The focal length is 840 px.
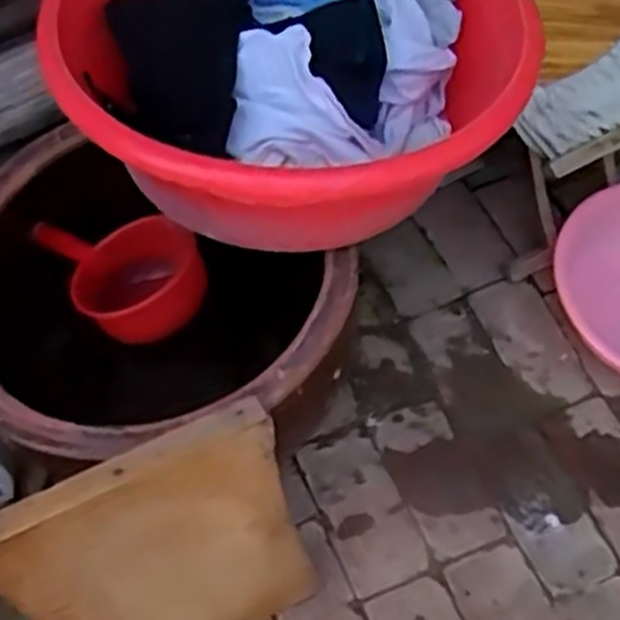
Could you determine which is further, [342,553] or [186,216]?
[342,553]

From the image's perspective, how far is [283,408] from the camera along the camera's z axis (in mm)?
948

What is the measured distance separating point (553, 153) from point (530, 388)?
1.291 feet

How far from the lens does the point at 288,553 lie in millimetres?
1097

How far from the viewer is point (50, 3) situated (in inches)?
35.50

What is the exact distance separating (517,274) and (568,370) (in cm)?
18.4

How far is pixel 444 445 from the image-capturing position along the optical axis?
1.346m

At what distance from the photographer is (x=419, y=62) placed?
961 mm

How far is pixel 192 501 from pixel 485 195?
0.919 m

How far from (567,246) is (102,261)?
754 mm

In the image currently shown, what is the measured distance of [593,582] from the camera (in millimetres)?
1258

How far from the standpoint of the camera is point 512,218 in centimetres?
153.6

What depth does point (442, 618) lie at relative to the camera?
1.215 m

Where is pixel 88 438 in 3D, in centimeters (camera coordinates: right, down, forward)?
(-23.7, 13.7, 89.9)

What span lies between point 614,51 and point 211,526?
3.137 ft

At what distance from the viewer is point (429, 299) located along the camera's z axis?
1.476m

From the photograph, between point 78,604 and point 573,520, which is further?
point 573,520

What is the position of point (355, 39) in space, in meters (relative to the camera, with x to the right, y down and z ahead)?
(0.047, -0.281, 0.870)

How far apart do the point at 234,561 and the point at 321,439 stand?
0.344 meters

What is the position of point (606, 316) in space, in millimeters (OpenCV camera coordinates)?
(485, 10, 1406)

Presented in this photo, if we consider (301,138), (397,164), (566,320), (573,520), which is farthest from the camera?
(566,320)

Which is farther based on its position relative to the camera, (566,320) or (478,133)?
(566,320)

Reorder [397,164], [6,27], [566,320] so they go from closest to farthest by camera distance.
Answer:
1. [397,164]
2. [6,27]
3. [566,320]
